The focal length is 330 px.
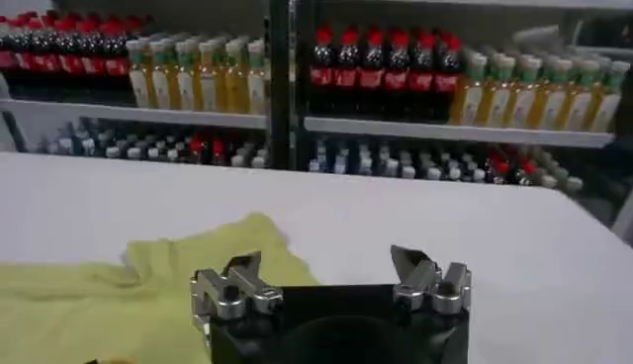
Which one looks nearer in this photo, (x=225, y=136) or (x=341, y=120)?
(x=341, y=120)

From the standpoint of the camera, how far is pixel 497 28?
1.120 meters

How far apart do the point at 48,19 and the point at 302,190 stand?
1129 mm

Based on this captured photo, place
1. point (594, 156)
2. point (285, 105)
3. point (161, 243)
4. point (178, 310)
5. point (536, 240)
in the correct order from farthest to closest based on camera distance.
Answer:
point (594, 156), point (285, 105), point (536, 240), point (161, 243), point (178, 310)

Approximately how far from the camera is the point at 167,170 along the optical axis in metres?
0.492

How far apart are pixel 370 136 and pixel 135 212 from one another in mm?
910

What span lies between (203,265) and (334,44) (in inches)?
30.94

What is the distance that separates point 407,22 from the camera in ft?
3.659

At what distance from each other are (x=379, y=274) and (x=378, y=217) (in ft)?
0.336

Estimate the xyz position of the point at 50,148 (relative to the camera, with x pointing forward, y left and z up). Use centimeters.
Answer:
(109.9, 91.5, 13.4)

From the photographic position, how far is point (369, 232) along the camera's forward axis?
0.377 m

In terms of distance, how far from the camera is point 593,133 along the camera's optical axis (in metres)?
0.924

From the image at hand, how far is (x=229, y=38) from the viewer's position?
104.5cm

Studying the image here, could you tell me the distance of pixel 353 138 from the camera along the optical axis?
1189 millimetres

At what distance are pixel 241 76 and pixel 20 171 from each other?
615 mm

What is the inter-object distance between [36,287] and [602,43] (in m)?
1.531

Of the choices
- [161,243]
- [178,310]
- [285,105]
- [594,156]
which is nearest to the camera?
[178,310]

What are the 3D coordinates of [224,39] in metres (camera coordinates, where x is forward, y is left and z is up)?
(1.012, 0.300, 0.463)

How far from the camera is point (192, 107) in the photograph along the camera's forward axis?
39.46 inches

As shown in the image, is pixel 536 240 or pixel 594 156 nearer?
pixel 536 240

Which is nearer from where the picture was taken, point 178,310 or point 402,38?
point 178,310

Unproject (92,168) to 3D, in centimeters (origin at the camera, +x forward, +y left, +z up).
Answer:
(49.0, 34.4, 3.0)

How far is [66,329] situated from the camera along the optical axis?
0.819 feet
